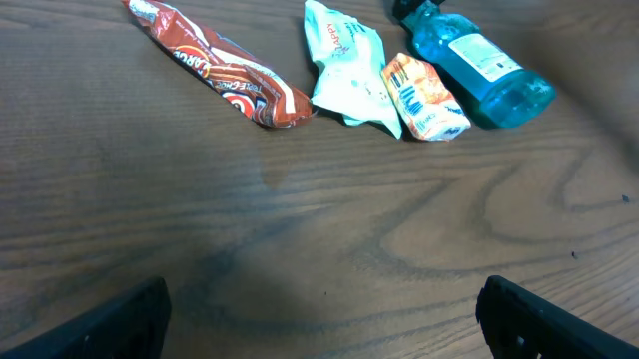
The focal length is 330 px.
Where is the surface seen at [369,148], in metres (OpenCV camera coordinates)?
(0.039, -0.026, 0.258)

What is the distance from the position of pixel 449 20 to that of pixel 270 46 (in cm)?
17.8

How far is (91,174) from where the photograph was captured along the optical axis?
0.612ft

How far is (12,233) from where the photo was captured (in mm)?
162

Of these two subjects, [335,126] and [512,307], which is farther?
[335,126]

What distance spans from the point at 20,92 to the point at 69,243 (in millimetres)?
108

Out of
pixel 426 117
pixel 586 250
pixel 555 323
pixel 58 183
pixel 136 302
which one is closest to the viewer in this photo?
pixel 555 323

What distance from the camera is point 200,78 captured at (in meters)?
0.241

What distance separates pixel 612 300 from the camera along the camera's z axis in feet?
0.845

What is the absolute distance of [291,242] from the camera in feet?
0.665

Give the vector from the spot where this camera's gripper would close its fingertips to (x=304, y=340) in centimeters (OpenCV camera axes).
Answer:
(-0.9, 5.5, 8.3)

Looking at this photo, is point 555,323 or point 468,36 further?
point 468,36

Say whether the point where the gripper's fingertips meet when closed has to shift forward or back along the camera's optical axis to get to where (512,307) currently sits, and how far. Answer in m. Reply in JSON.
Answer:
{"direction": "back", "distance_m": 0.021}

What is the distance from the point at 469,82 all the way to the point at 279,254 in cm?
22.5

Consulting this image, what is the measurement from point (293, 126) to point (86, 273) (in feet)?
0.512

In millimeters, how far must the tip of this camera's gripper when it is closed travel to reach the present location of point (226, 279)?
103

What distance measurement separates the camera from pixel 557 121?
35.9 cm

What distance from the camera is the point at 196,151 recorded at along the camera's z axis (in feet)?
0.698

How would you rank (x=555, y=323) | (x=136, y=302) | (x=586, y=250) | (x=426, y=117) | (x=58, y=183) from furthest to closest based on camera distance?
(x=586, y=250) > (x=426, y=117) > (x=58, y=183) > (x=136, y=302) > (x=555, y=323)

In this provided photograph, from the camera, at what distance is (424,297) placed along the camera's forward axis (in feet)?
0.697

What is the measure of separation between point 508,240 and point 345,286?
0.482 feet

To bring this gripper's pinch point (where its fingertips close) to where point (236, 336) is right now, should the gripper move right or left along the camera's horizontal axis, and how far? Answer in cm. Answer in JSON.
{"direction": "left", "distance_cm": 4.4}

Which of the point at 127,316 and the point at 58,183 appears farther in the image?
the point at 58,183

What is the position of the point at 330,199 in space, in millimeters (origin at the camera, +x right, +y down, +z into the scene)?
(7, 14, 226)

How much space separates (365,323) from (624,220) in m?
0.294

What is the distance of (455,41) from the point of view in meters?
0.302

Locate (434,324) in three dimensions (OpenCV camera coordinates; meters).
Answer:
(0.072, 0.092, 0.206)
